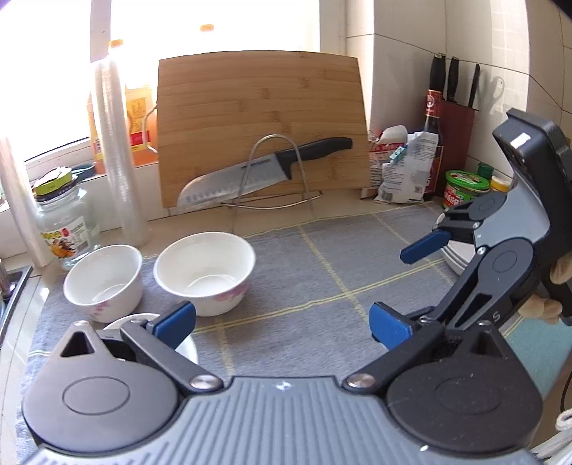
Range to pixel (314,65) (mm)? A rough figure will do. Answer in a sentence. It's roughly 385 millimetres from the lens.
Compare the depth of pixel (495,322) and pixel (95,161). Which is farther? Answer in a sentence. Pixel (95,161) lies farther out.
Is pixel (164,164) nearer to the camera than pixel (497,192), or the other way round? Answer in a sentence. Pixel (497,192) is nearer.
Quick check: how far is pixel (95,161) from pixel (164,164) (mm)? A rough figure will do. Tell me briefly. Around 163 millimetres, point to point.
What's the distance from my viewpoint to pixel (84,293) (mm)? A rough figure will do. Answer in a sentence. I'd estimate 259 millimetres.
